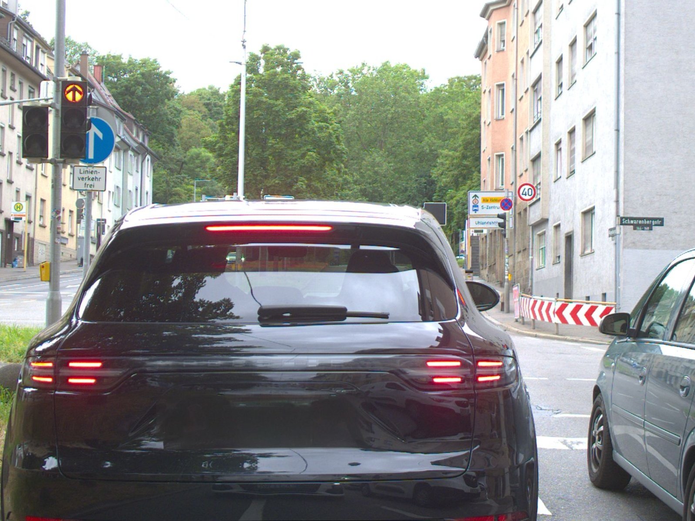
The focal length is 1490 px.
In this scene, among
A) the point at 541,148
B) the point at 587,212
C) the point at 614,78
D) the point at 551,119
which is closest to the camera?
the point at 614,78

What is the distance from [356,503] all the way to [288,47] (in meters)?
59.4

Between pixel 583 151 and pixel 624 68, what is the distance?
7.91 metres

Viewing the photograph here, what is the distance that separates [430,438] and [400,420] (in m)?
0.22

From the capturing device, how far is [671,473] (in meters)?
7.39

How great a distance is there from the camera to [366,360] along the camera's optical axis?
16.0ft

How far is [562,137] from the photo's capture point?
165ft

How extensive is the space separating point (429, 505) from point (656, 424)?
300cm

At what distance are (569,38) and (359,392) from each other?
4531cm

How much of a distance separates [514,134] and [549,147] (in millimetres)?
12485

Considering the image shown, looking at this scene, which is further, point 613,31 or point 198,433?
point 613,31

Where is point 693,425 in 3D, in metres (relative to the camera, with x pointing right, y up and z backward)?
(1.57, -0.75, -6.77)

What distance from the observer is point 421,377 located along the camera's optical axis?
494 cm

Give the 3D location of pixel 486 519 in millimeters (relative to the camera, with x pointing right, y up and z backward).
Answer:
(464, -859, -4973)

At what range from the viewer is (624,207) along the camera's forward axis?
37.9m

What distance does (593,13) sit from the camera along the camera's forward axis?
144 ft

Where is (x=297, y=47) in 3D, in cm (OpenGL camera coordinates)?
(-212, 905, -6348)

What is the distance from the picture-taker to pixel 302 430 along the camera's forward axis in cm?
491

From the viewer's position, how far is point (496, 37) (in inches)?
2845

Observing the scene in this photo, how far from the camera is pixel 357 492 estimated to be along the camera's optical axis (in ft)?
15.8

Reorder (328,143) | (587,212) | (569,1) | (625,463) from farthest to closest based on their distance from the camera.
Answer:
1. (328,143)
2. (569,1)
3. (587,212)
4. (625,463)

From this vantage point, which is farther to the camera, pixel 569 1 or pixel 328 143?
pixel 328 143

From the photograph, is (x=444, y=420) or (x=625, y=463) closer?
(x=444, y=420)
